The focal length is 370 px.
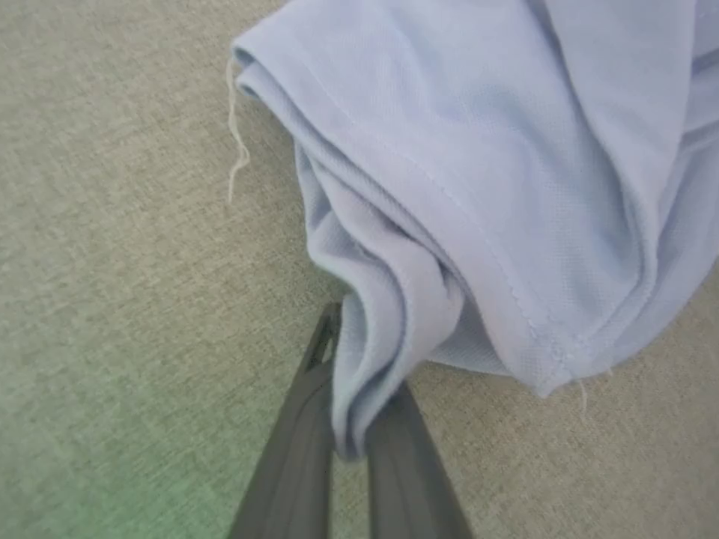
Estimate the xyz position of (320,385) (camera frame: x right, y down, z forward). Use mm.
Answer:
(-8, 23, 75)

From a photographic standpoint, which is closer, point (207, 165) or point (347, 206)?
point (347, 206)

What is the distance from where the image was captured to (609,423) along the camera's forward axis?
127 millimetres

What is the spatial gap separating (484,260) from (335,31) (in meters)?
0.078

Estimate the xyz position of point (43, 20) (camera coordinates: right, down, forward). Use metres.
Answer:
(-0.112, -0.088, 0.122)

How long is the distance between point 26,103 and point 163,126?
4.2cm

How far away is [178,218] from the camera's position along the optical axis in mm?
107

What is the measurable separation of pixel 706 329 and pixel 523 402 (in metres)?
0.106

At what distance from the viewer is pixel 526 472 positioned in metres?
0.113

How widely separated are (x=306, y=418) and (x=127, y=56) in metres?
0.135

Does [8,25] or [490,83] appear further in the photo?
[8,25]

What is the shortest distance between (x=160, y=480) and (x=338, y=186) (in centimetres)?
8.2

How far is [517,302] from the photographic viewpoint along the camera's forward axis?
0.301 feet

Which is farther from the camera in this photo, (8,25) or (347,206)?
(8,25)

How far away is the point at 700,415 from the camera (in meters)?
0.143

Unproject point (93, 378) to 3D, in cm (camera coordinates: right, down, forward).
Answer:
(-6.5, 2.7, 9.0)

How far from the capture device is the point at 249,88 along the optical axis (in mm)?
104

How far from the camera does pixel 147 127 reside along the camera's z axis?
0.116 meters

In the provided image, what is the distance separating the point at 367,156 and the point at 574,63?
5.9cm

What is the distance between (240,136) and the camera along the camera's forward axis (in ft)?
0.398

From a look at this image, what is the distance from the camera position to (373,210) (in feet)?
0.291
